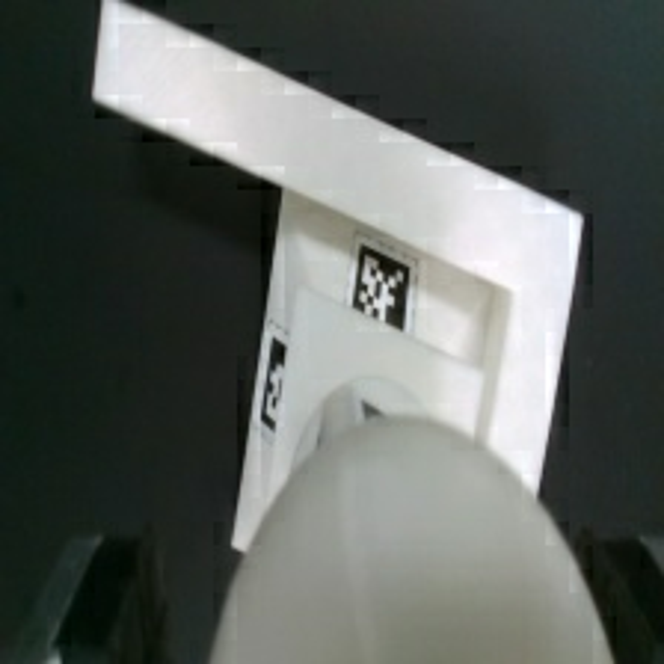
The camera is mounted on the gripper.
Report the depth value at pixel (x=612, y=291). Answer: 194mm
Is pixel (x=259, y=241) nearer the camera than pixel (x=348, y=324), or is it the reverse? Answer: Pixel (x=348, y=324)
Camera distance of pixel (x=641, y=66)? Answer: 189mm
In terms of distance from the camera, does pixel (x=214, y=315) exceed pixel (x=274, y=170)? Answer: Yep
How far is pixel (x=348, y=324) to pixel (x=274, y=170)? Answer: 49mm
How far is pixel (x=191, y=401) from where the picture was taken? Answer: 199mm
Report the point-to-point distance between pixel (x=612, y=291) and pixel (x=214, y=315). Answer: 165mm
